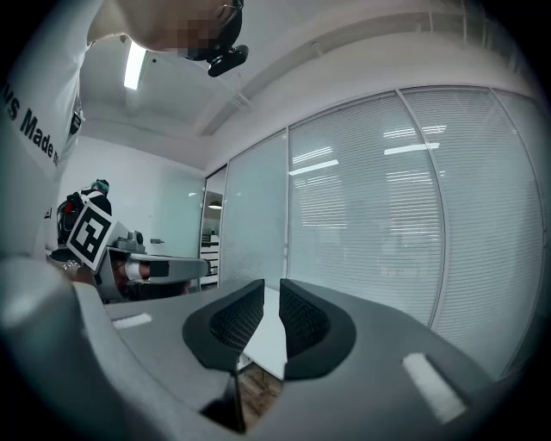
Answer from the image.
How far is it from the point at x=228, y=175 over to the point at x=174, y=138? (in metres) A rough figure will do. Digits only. 1.8
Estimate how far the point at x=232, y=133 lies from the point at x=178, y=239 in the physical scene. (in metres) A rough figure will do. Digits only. 2.2
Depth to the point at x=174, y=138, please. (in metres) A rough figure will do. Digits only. 2.1
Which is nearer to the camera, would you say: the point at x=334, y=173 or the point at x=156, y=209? point at x=334, y=173
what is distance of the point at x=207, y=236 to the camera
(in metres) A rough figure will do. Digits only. 2.5
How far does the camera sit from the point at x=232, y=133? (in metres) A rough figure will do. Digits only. 2.1
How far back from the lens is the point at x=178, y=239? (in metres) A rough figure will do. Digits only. 2.1
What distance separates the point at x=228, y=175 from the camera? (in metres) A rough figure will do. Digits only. 1.9
